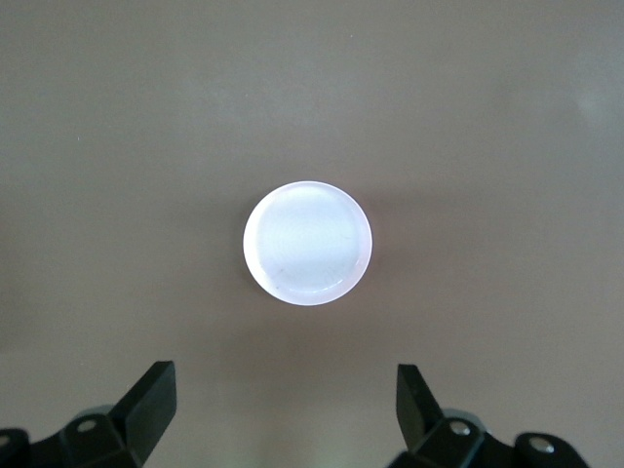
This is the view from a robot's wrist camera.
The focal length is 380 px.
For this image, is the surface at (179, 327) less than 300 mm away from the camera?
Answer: no
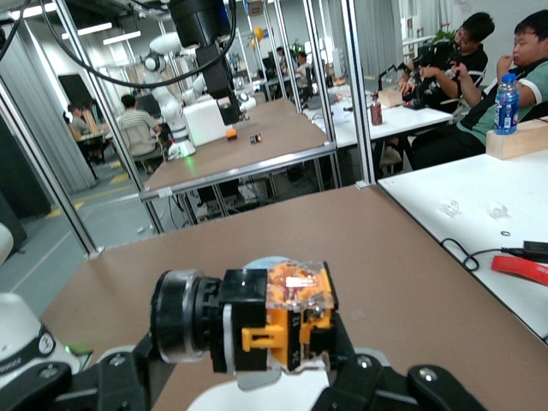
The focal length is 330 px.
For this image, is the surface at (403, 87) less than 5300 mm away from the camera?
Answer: yes
